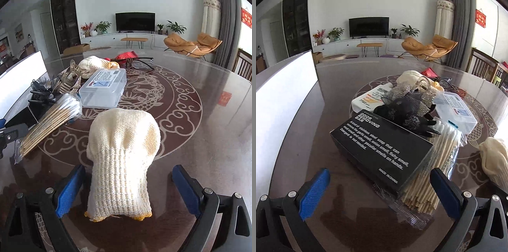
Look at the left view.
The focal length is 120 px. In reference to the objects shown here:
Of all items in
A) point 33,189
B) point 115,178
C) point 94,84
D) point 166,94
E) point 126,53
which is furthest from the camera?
point 126,53

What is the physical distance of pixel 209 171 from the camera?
4.21 inches

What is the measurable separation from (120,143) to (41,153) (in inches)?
4.90

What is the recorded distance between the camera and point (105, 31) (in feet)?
7.177

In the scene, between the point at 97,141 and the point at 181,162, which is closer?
the point at 97,141

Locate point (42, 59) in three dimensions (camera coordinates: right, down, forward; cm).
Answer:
(-32.2, -26.5, 32.4)

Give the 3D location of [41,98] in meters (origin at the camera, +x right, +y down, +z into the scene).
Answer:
(-0.150, -0.051, 0.170)

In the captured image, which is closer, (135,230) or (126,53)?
(135,230)

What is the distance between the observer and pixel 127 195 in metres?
0.066

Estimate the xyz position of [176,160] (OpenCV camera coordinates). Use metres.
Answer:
(0.057, 0.038, 0.122)

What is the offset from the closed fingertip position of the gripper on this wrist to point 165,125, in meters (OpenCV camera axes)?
(0.050, -0.045, 0.028)

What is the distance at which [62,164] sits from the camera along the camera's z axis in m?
0.123

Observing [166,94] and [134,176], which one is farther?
[166,94]

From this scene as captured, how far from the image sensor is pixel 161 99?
192 mm

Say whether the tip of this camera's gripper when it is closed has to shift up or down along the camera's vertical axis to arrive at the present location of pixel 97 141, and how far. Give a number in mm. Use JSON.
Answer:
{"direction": "up", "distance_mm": 32}

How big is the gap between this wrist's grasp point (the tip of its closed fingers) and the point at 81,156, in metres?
0.056

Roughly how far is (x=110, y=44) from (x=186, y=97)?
2.862 metres

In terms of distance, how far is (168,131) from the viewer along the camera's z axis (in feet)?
0.488

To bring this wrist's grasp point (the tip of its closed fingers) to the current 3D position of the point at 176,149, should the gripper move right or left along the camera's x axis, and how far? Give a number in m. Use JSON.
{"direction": "right", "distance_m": 0.058}

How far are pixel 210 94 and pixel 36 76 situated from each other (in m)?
0.541

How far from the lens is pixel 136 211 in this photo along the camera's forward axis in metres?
0.063

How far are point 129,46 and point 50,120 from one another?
2.756 metres

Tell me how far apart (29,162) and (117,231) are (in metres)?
0.144

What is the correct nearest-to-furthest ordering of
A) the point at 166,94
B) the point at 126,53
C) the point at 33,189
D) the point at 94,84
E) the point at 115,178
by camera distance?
the point at 115,178, the point at 33,189, the point at 94,84, the point at 166,94, the point at 126,53

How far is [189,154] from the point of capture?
125mm

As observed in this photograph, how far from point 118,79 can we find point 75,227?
0.671 feet

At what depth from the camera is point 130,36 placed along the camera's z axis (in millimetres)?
2088
